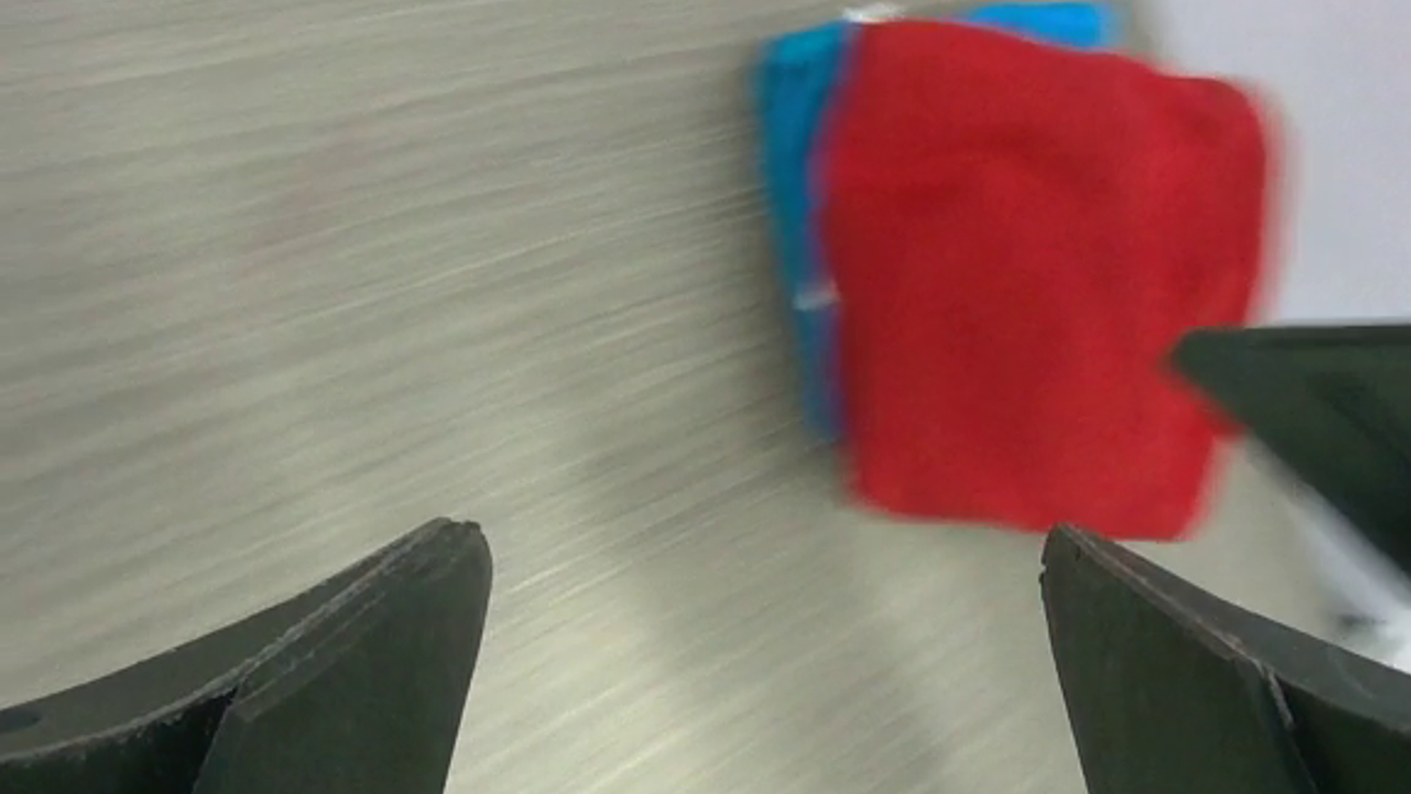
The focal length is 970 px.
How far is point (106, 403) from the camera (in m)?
0.30
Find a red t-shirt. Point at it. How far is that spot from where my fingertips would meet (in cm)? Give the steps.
Where the fingertips would meet: at (764, 547), depth ≈ 14.9 cm
Red t-shirt: at (1042, 305), depth ≈ 39.9 cm
Forward = object depth - fingertip depth = 39.9 - 14.9 = 25.0 cm
Right of the fingertips ≈ 11.0 cm
Down from the fingertips ≈ -7.0 cm
Straight-line distance = √(forward² + right² + down²) = √(25.0² + 11.0² + (-7.0)²) = 28.2 cm
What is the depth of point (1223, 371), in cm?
23.2
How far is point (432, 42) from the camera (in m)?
0.36
